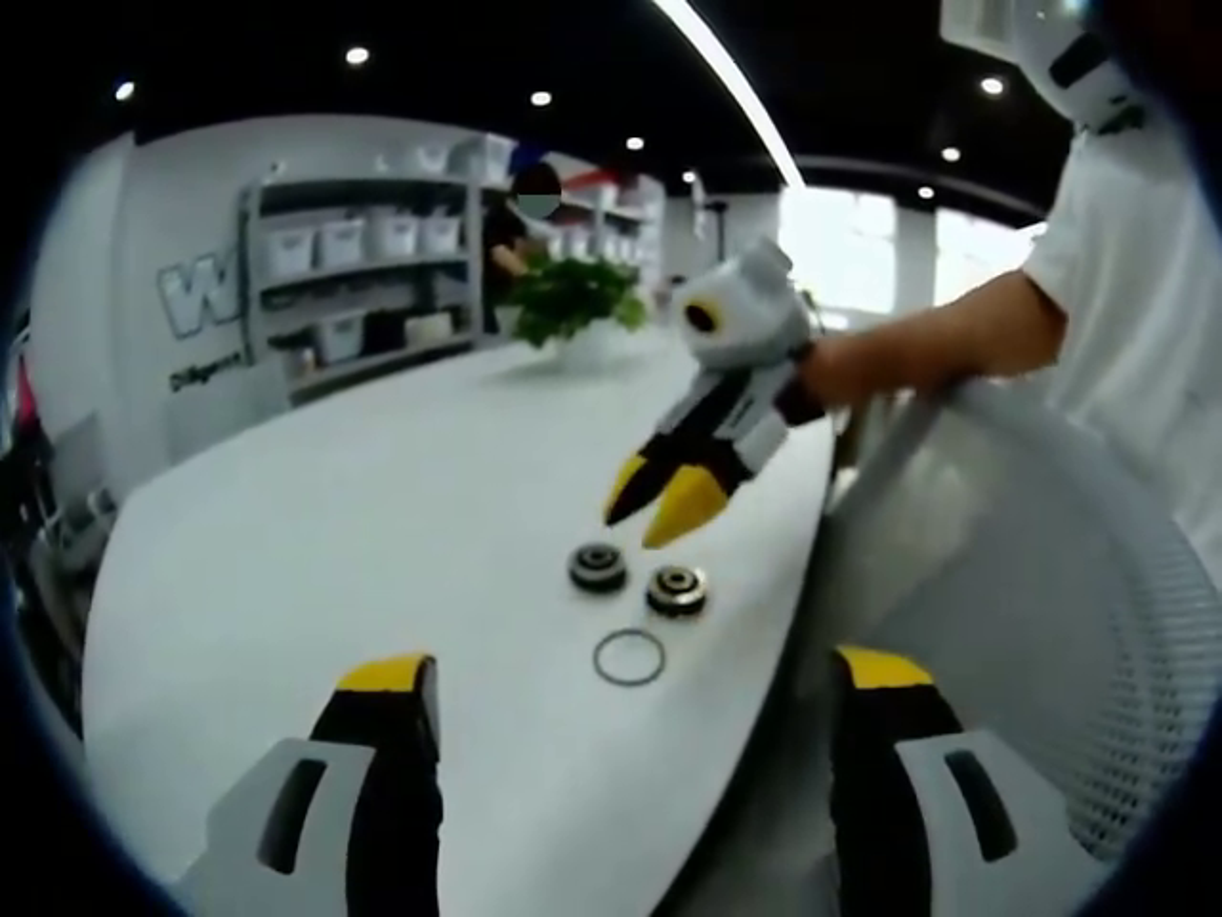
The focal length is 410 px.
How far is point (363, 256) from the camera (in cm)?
170.2
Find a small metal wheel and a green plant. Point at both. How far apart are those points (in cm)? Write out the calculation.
Small metal wheel: pixel (596, 564), depth ≈ 28.6 cm
Green plant: pixel (566, 295), depth ≈ 84.1 cm
Offset across the image ≈ 47.0 cm
Depth offset = 84.1 - 28.6 = 55.5 cm
Distance = √(offset across the image² + depth offset²) = √(47.0² + 55.5²) = 72.7 cm
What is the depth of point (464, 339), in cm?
239.8
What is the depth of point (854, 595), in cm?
25.9
